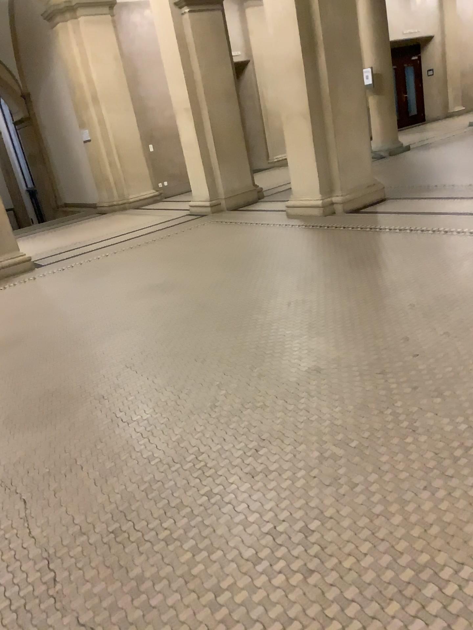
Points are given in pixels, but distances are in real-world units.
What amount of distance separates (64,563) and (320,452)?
1069 mm

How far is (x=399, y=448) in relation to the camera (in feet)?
6.94

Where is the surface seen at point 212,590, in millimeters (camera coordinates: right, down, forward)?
(-74, 892, 1646)

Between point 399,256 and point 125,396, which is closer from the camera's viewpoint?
point 125,396

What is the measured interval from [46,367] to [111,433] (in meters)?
1.28

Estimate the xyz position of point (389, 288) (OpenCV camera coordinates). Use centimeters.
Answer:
(114, -15, 386)

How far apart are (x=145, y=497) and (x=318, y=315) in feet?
6.30

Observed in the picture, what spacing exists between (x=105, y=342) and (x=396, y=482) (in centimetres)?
258

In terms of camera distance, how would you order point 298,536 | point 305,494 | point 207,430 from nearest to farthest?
point 298,536 → point 305,494 → point 207,430

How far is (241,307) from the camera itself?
4.09 meters

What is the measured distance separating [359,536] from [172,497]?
0.77m

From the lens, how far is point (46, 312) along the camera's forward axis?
16.2ft

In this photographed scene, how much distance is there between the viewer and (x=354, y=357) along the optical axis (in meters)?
2.94

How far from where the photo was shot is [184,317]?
411 centimetres

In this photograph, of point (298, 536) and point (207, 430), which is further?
point (207, 430)

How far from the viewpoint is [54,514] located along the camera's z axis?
7.07 feet

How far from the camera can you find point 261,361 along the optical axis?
3125 millimetres

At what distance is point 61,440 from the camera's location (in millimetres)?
2707

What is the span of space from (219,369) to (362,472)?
1287 mm

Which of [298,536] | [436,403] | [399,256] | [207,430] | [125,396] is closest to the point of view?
[298,536]

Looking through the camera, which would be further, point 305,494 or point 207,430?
point 207,430

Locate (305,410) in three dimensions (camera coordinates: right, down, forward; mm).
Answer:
(338, 496, 2514)

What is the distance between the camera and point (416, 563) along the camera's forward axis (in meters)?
1.59
